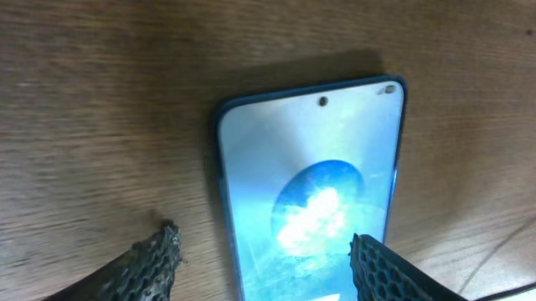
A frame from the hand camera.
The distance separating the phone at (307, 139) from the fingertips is 0.041 m.
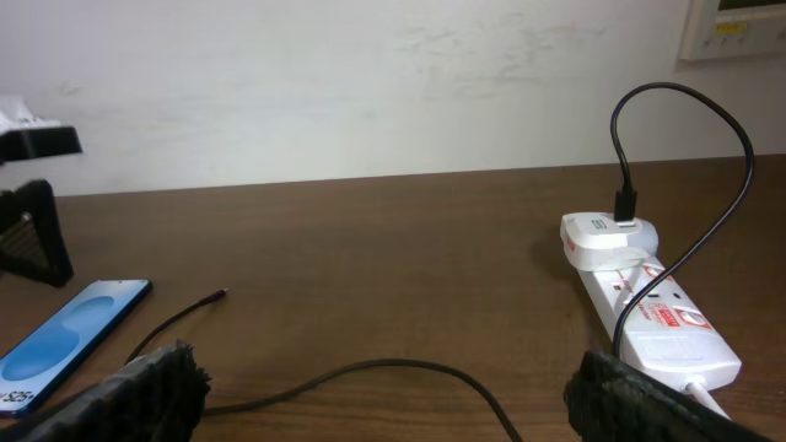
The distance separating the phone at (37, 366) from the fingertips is 0.392 m.
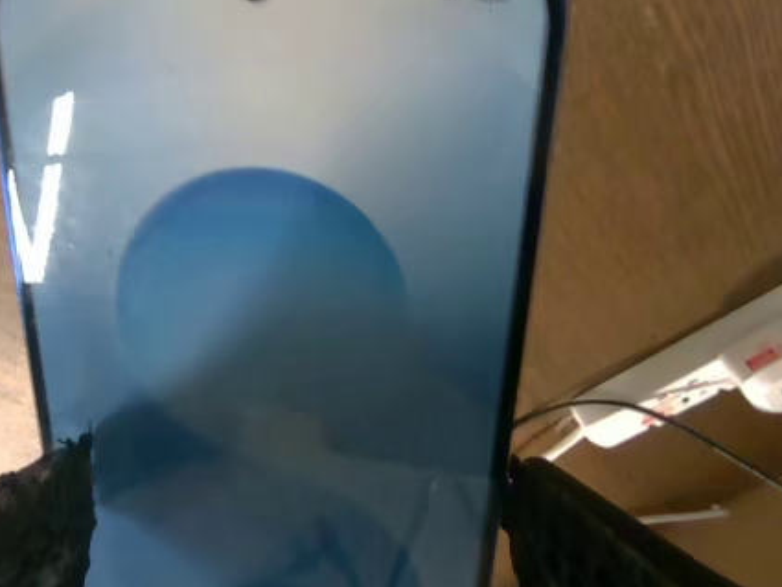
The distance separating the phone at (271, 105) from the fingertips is 0.059 m.
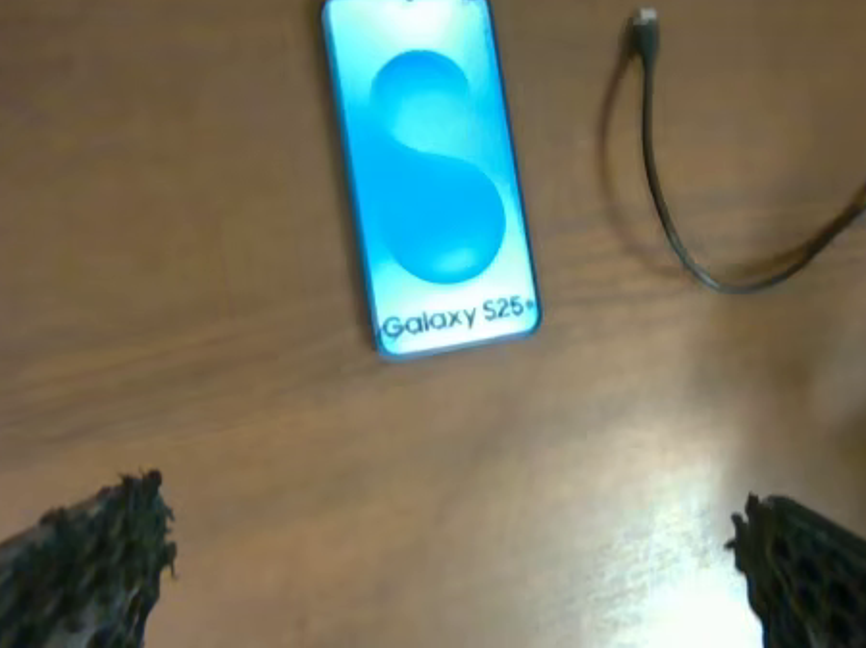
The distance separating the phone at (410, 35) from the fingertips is 0.229 m.
